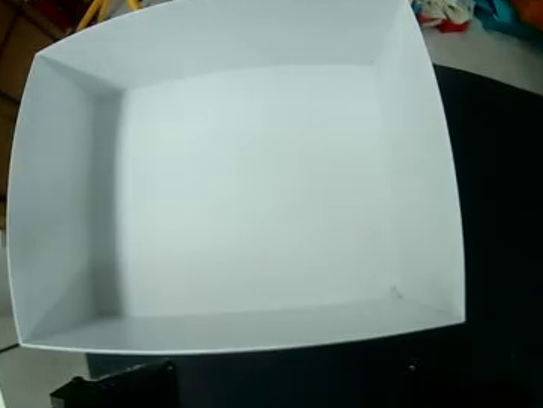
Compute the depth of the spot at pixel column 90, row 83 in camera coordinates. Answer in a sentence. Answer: The range from the camera to the spot at pixel column 90, row 83 is 0.336 m.
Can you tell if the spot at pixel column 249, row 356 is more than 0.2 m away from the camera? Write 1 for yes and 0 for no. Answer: 1
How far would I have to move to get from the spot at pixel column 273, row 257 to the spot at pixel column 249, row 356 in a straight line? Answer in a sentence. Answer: Measured point to point, the spot at pixel column 273, row 257 and the spot at pixel column 249, row 356 are 0.115 m apart.
